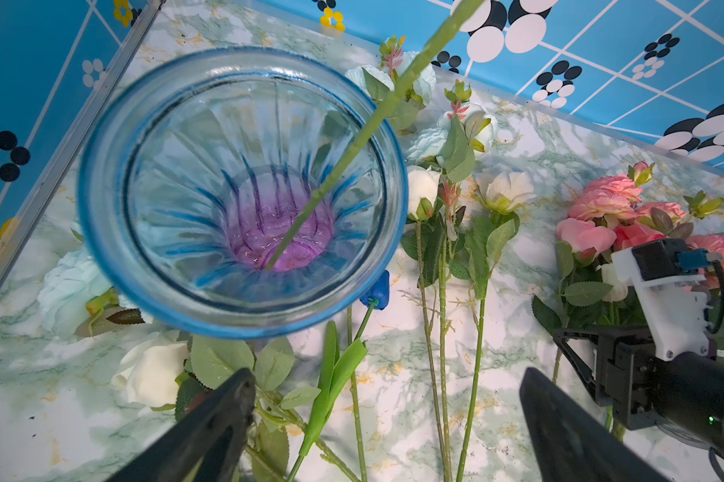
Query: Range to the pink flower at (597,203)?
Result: 390 millimeters.
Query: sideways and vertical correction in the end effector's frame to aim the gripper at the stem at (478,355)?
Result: 108 millimeters right, 168 millimeters down.
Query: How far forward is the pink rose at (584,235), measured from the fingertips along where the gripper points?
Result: 259 millimeters.
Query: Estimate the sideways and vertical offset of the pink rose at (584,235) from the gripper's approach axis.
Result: 270 millimeters right, 85 millimeters down.
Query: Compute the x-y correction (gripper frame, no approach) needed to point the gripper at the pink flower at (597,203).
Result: 308 millimeters right, 58 millimeters down.
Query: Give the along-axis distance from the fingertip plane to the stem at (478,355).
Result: 149 millimeters.
